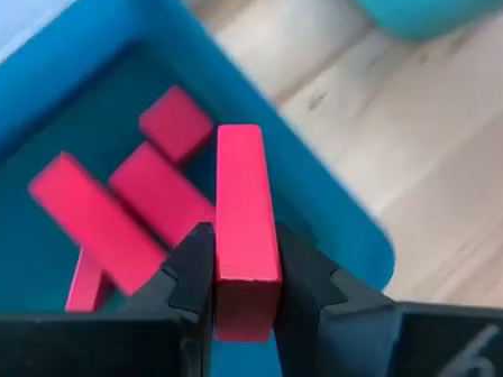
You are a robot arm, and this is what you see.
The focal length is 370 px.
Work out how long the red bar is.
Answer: 6 centimetres.
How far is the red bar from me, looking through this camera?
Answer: 9 centimetres.
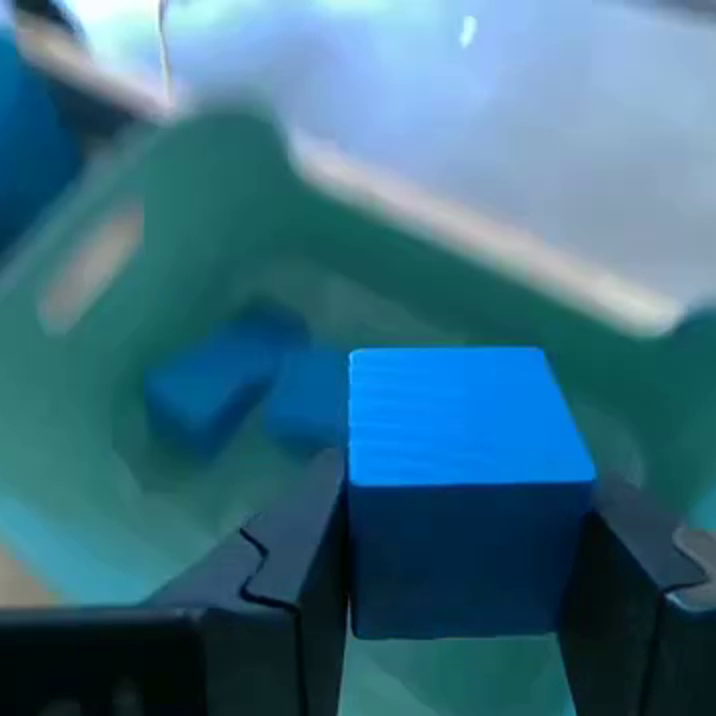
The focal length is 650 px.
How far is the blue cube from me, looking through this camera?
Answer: 8 centimetres.
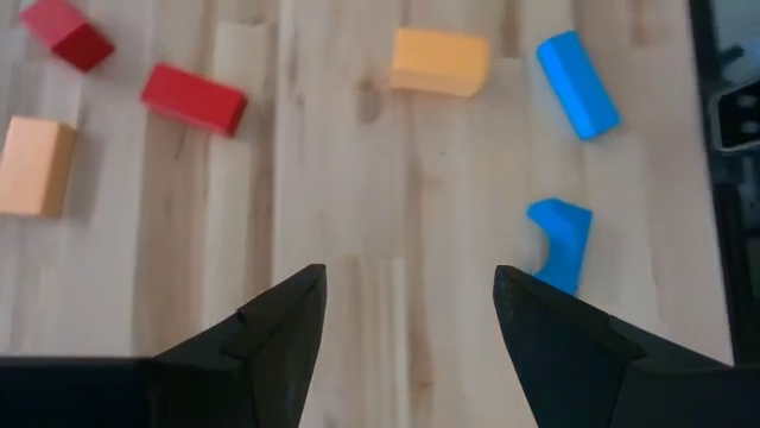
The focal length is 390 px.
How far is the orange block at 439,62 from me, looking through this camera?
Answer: 25 centimetres.
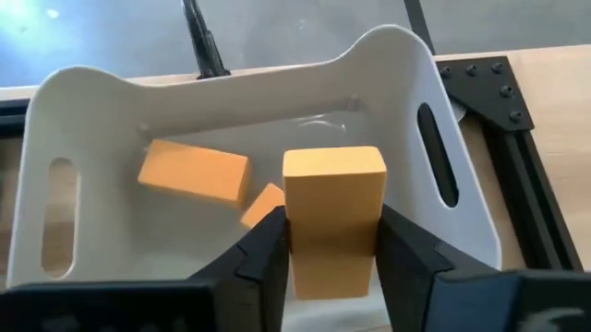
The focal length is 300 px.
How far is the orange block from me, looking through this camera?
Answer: 8 centimetres.
